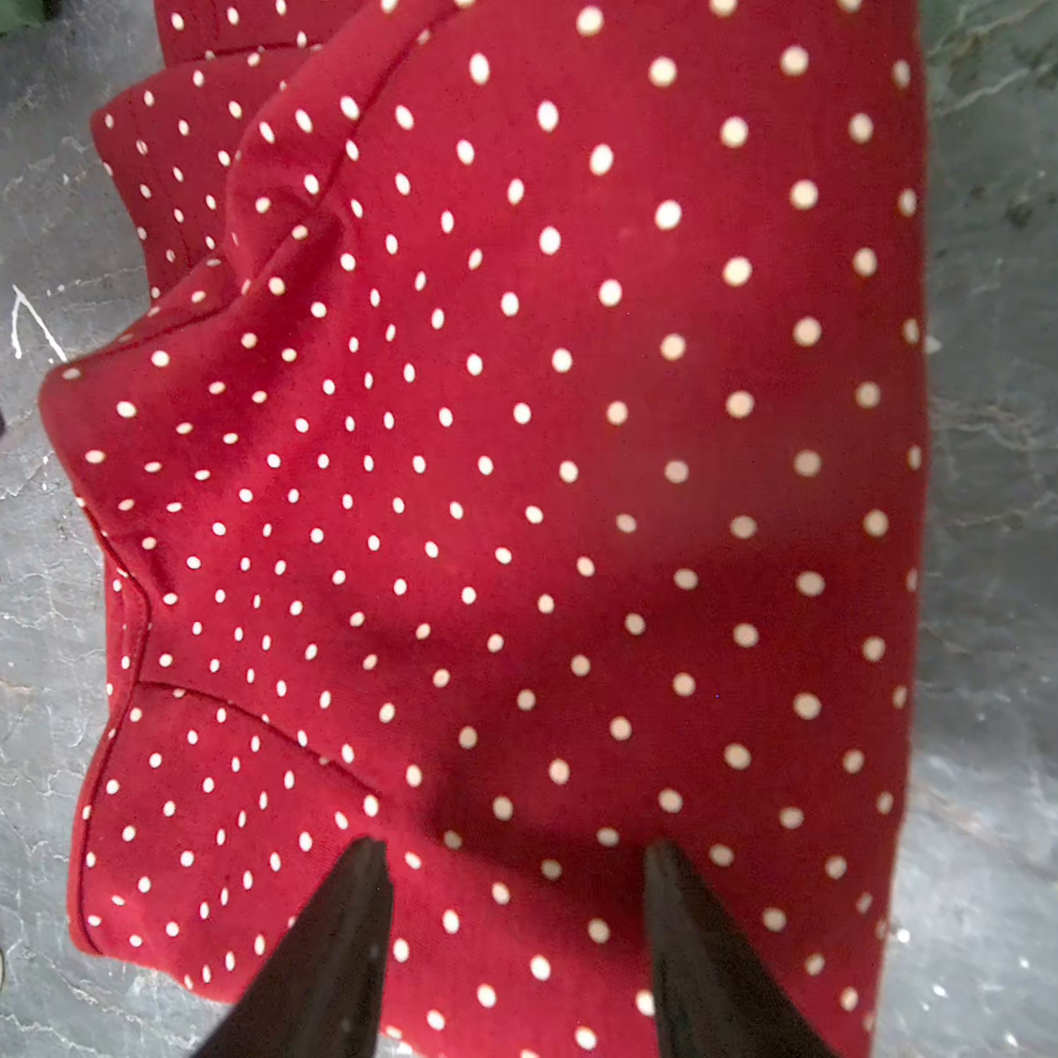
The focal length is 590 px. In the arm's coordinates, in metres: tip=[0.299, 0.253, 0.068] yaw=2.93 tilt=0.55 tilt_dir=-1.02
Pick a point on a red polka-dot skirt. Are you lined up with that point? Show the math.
Red polka-dot skirt: pixel (489, 446)
Spot straight below the gripper: (547, 833)
Error right in the picture ≈ -0.016 m
Error up in the picture ≈ 0.064 m
Picture right, in the arm's axes = (cos(yaw), sin(yaw)) = (cos(2.93), sin(2.93)) = (-0.978, 0.210)
Picture up, in the arm's axes = (-sin(yaw), cos(yaw)) = (-0.210, -0.978)
Move = error right * picture right + error up * picture up = -0.016 * (-0.978, 0.210) + 0.064 * (-0.210, -0.978) = (0.002, -0.066) m
Goal = tip + move = (0.299, 0.253) + (0.002, -0.066) = (0.301, 0.187) m
Length of the move = sqrt(0.002^2 + (-0.066)^2) = 0.066 m
Lined up (within 0.02 m)? 0.066 >= 0.02, so no
